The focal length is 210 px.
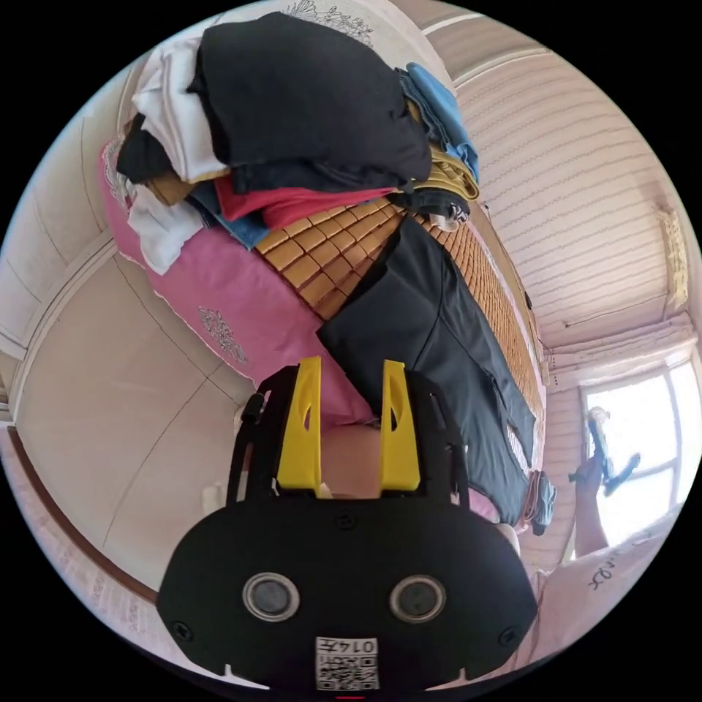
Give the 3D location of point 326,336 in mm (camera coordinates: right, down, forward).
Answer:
(-26, -21, 198)

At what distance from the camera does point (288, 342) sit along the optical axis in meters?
0.20

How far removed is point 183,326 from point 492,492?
0.97 m

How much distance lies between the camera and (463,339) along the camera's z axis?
1.087 feet

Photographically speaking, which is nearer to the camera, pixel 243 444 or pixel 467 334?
pixel 243 444

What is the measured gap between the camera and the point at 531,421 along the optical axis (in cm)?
69.0

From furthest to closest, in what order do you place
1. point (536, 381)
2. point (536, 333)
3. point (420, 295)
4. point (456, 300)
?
point (536, 333) → point (536, 381) → point (456, 300) → point (420, 295)

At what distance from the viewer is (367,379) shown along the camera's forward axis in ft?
0.71

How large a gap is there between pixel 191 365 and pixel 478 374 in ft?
2.47

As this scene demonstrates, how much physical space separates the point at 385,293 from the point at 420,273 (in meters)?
0.11

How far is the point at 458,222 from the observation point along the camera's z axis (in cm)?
39.3

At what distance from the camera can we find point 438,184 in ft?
0.89

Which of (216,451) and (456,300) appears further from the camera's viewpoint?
(216,451)

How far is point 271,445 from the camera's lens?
6.9cm

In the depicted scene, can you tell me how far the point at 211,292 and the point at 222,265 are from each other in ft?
0.10

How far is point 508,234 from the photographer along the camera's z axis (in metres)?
1.29

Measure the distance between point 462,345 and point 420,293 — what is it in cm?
12.4

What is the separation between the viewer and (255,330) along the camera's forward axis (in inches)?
7.67

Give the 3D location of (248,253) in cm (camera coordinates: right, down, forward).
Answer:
(-9.9, -10.0, 16.7)

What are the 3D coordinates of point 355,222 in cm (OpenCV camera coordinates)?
(0.4, -19.3, 25.7)

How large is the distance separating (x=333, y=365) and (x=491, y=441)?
0.38m

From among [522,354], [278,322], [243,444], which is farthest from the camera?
[522,354]

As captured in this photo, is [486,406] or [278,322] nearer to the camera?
[278,322]
